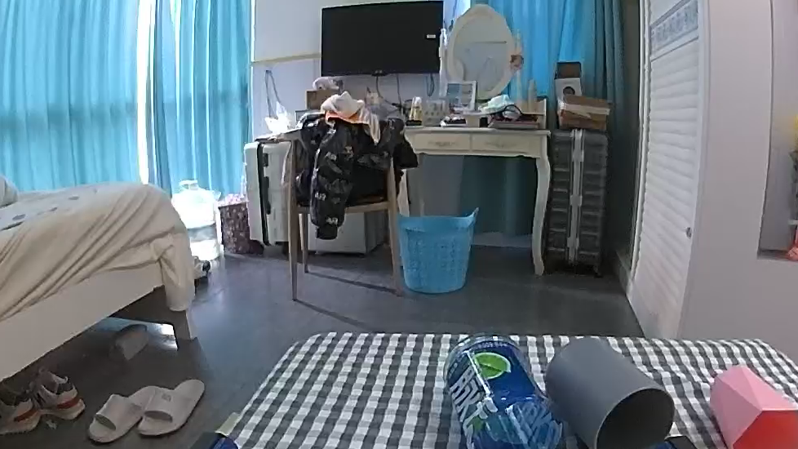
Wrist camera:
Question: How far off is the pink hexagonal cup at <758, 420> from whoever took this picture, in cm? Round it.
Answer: About 30 cm

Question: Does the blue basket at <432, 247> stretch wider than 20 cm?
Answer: Yes

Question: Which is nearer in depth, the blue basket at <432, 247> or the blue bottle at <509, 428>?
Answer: The blue bottle

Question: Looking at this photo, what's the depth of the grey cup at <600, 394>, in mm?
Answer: About 338 mm

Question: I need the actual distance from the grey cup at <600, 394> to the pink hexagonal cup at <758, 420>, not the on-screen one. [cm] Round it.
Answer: About 12 cm

